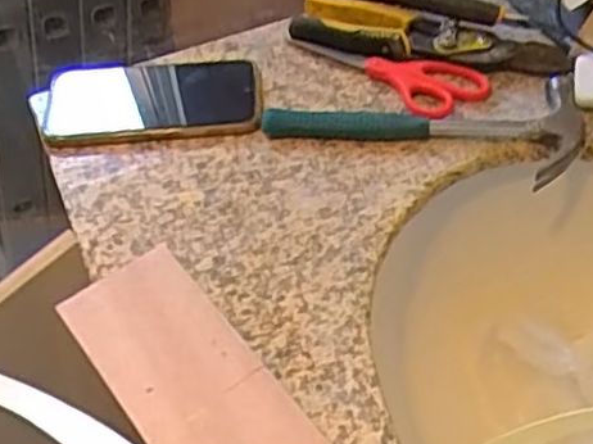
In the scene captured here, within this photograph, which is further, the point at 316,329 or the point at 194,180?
the point at 194,180

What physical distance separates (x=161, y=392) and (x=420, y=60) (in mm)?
352

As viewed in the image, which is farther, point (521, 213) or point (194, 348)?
point (521, 213)

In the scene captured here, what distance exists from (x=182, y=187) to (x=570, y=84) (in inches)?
12.60

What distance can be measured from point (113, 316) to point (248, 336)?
88 mm

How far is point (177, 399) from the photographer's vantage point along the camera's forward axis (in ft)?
1.644

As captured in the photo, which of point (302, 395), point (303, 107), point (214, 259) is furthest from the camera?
point (303, 107)

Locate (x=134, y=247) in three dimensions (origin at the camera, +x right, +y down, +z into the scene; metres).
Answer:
(-0.115, 0.017, 0.590)

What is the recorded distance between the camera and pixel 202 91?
737 mm

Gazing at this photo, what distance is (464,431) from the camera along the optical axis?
66.2cm

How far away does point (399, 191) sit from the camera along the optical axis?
606 millimetres

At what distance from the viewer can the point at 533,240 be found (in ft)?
2.328

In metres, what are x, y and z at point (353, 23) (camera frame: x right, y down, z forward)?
(0.051, -0.177, 0.712)

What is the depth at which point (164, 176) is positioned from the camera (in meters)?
0.636

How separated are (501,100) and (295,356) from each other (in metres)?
0.287

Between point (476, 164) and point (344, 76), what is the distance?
0.482 feet

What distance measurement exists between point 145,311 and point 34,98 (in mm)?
257

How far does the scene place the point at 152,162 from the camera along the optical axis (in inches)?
25.51

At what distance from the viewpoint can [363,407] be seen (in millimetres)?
503

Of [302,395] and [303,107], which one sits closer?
[302,395]

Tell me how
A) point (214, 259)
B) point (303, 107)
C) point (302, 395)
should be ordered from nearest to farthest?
point (302, 395) → point (214, 259) → point (303, 107)

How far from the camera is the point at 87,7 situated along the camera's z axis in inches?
40.86

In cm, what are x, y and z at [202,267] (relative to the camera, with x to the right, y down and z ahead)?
(-6.6, 3.2, 58.0)
